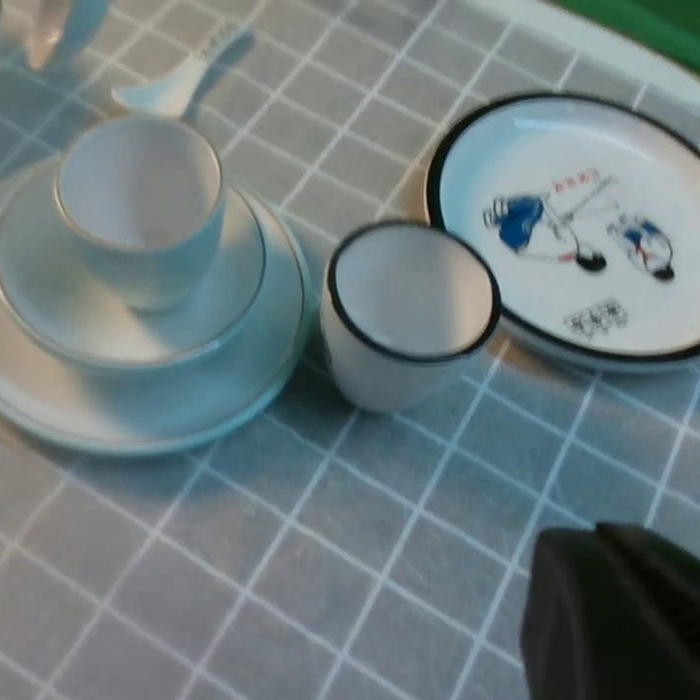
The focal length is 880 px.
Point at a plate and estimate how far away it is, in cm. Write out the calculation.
Location: (605, 220)
Endpoints: (505, 99), (694, 358)
Span in the image = √((694 − 505)² + (358 − 99)²) = 321 px
Physical span ≈ 18.9 cm
Distance = focal length × physical span / span in the image = 880 × 18.9 / 321 = 51.8 cm
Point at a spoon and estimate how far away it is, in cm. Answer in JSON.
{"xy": [159, 98], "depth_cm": 51.2}
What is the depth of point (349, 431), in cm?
43.4
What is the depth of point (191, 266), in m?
0.392
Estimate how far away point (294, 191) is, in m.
0.502
